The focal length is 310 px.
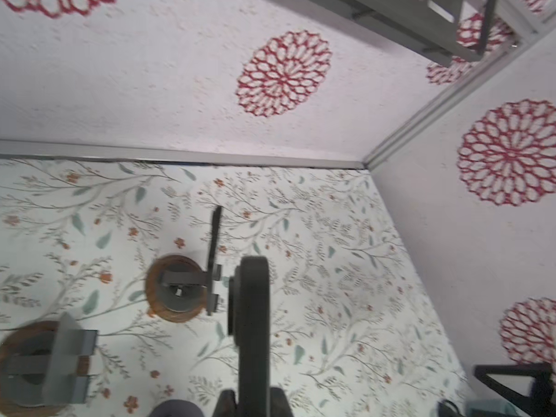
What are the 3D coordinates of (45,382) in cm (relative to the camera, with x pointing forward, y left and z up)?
(21.0, 17.5, -12.3)

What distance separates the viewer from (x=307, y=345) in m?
0.516

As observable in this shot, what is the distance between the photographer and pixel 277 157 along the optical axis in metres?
0.726

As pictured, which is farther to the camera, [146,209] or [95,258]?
[146,209]

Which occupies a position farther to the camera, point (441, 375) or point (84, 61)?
point (441, 375)

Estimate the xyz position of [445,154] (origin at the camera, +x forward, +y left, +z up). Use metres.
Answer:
(0.813, -0.414, 0.123)

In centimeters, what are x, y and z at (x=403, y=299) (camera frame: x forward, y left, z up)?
(72.8, -28.7, -20.2)

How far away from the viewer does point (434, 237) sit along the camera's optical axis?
0.838 meters

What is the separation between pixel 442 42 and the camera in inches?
16.22

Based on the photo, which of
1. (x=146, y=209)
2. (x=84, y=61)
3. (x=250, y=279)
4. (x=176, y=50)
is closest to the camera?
(x=250, y=279)

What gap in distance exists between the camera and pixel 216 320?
44.5 centimetres

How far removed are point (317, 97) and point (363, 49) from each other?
10.7cm

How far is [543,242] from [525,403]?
16.25 inches

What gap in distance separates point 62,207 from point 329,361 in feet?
1.556

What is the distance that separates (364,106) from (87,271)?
620mm

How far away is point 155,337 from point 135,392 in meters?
0.063

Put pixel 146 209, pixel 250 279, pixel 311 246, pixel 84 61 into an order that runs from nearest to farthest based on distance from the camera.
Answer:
pixel 250 279 → pixel 84 61 → pixel 146 209 → pixel 311 246

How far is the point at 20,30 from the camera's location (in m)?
0.321

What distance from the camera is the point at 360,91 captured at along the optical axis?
665 mm

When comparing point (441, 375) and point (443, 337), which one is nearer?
point (441, 375)

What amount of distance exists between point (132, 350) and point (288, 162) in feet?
1.655

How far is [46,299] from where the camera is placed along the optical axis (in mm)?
339

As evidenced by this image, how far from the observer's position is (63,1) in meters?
0.317
